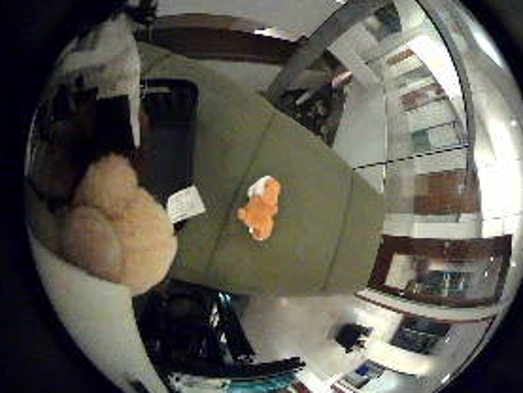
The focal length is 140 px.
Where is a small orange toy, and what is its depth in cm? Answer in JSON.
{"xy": [259, 206], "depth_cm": 41.5}
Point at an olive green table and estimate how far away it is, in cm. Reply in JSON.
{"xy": [282, 146], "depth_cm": 56.2}
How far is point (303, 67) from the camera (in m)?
3.690
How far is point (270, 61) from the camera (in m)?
3.545
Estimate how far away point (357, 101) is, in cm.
389.0
